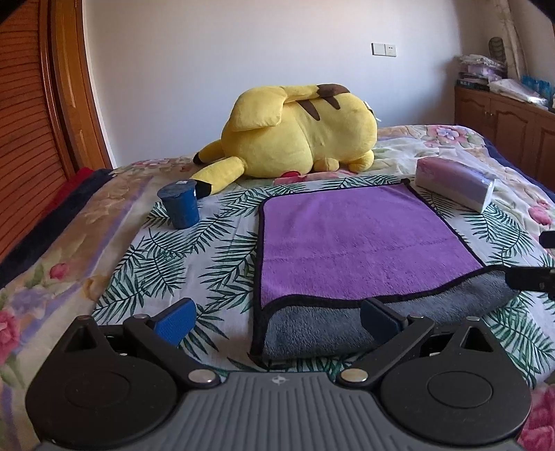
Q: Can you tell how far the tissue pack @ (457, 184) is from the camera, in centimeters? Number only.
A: 36.8
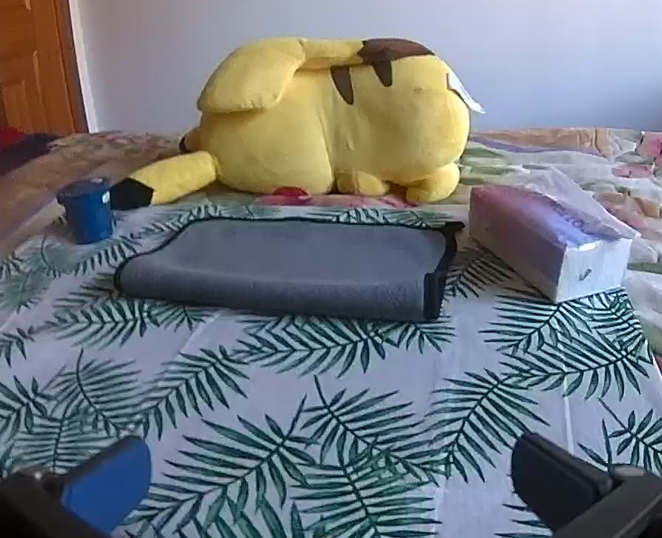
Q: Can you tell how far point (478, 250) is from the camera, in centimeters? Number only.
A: 53.1
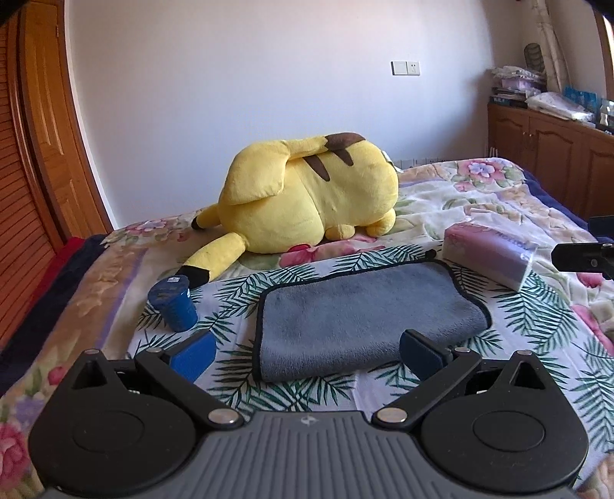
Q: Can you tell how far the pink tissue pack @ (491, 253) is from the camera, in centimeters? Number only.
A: 36.6
